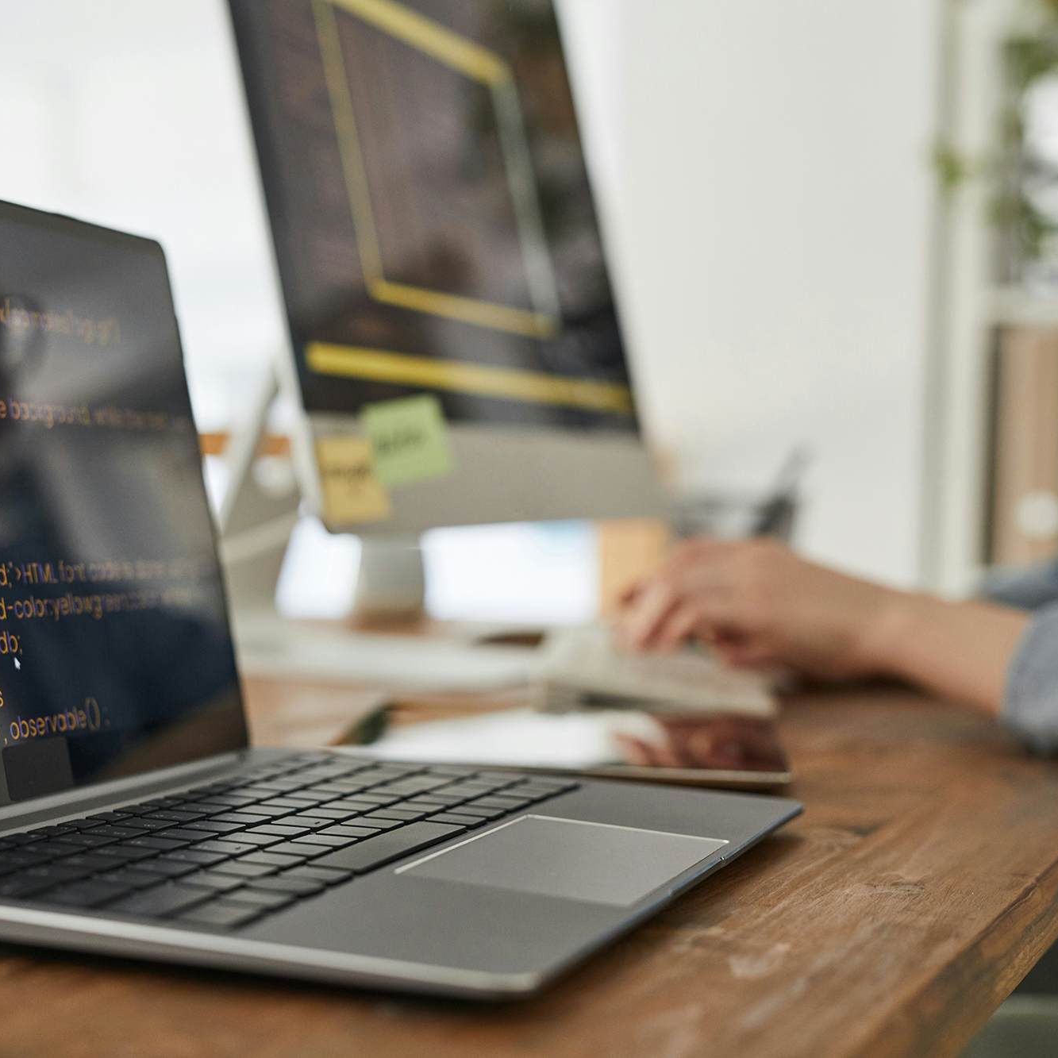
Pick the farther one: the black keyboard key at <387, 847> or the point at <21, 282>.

point at <21, 282>

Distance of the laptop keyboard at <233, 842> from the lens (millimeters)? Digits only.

517

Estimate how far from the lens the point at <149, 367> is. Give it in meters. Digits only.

0.659

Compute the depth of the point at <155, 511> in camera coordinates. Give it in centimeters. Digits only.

64.5

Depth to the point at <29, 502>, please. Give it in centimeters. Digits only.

58.9

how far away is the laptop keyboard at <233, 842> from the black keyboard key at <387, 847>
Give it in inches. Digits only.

1.7

